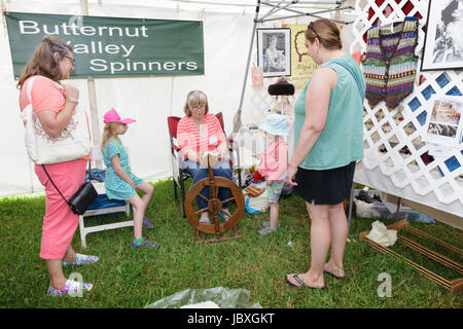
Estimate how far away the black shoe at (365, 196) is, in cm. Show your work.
Opposite edges: (357, 194), (374, 201)
True size parallel to the image plane ≈ 17.8 cm
Apparent size = √((374 - 357)² + (201 - 194)²) = 18 px
Focal length ≈ 300 px
Distance from the camera = focal length · true size / apparent size = 300 · 17.8 / 18 = 296.7 cm
